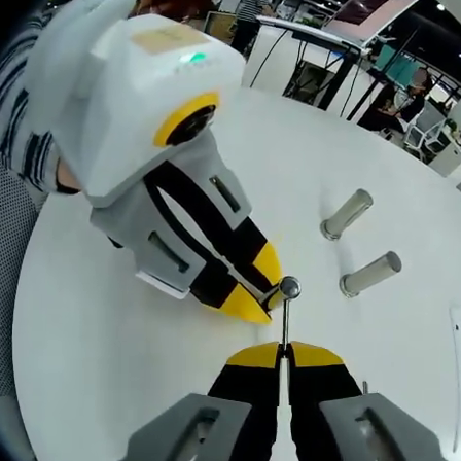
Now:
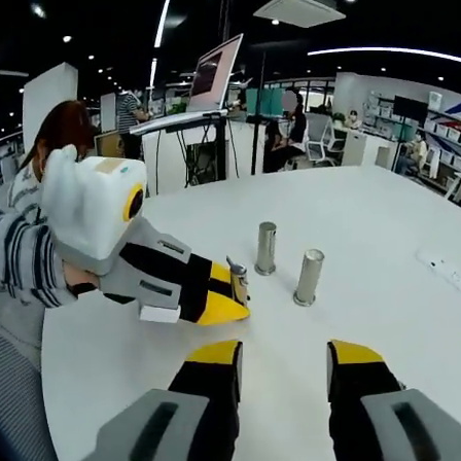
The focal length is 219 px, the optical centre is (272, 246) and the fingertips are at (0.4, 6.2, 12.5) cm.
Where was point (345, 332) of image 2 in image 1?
[354, 343]
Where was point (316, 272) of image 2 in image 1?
[383, 276]
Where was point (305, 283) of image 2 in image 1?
[363, 277]
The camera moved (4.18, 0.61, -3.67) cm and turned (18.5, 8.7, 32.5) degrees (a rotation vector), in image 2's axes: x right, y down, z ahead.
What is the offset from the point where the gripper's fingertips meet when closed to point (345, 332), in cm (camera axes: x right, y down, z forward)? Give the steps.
Match in image 1: (354, 343)
Lens distortion: too large to triangulate
Depth by eye ≈ 20.6 cm
Right of the camera ≈ 7.5 cm
Down from the camera ≈ 9.0 cm
From the fingertips = (right, down, depth) - fingertips = (7.5, 9.0, 20.6) - (0.4, 6.2, 12.5) = (7.1, 2.8, 8.1) cm
Would closing now pinch that exact spot? no
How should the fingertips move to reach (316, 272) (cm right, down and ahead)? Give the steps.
Match in image 1: (383, 276)
Lens distortion: too large to triangulate
Depth by eye ≈ 20.9 cm
Right of the camera = (x - centre x) × depth / focal length = (316 - 272) × 20.9 / 219 = 4.2 cm
Down from the camera = (y - centre y) × depth / focal length = (272 - 246) × 20.9 / 219 = 2.5 cm
From the fingertips = (right, down, depth) - fingertips = (4.2, 2.5, 20.9) - (0.4, 6.2, 12.5) = (3.8, -3.7, 8.4) cm
Would closing now pinch that exact spot? no
